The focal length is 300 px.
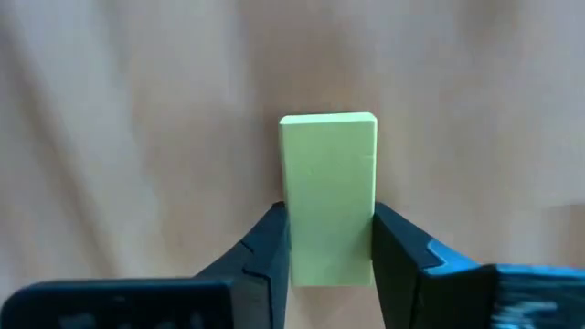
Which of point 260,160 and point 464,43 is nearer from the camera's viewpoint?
point 464,43

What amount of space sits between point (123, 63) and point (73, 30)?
22 millimetres

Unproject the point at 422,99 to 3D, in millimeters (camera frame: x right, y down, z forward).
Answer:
(40, -21, 95)

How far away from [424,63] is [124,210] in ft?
0.43

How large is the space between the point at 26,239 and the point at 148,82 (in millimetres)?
111

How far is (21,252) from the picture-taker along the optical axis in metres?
0.15

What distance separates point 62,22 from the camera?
108 mm

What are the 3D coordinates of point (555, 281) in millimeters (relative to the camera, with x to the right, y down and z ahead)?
(31, 14, 35)

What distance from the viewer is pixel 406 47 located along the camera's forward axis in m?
0.09

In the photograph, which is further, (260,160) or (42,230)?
(42,230)

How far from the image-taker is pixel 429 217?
0.11 m

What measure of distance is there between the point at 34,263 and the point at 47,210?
1.44 inches

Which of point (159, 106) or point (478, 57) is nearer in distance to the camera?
point (478, 57)

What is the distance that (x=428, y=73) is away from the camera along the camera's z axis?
0.09m

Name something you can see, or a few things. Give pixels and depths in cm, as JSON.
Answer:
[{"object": "flat bar-shaped block", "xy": [326, 197], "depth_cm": 9.7}]

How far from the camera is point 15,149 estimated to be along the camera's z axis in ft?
0.43

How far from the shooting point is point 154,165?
0.12 m

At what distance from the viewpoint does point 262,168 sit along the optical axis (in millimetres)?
112
